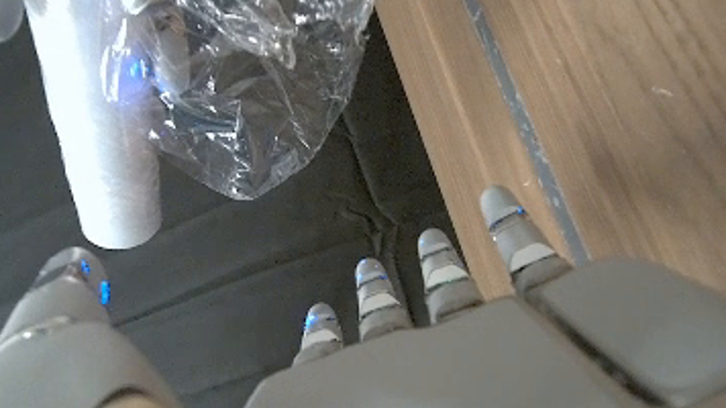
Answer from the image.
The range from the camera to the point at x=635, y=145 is 18.3 cm.
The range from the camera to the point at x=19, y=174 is 59.5 cm.
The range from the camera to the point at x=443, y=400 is 6.1 cm.
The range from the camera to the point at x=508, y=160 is 31.0 cm.
